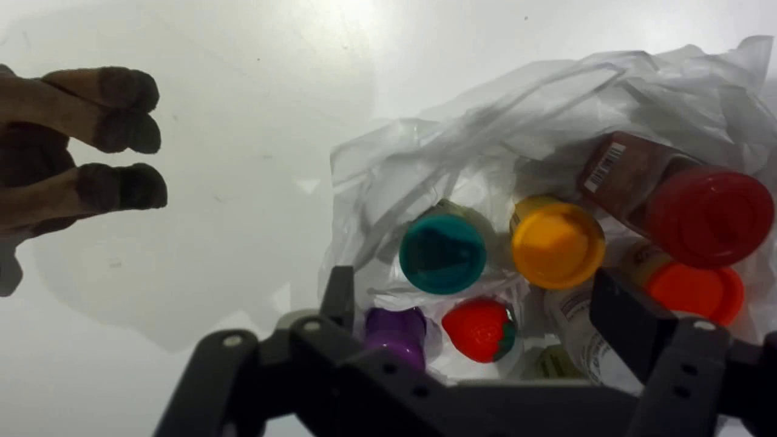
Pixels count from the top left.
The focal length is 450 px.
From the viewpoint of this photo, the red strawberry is 289mm away.
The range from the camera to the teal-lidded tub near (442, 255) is 261mm.
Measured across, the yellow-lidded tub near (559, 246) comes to 51mm.
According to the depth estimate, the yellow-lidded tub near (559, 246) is 251mm from the camera.
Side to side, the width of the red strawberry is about 45mm.
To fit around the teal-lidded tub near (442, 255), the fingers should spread 51mm.
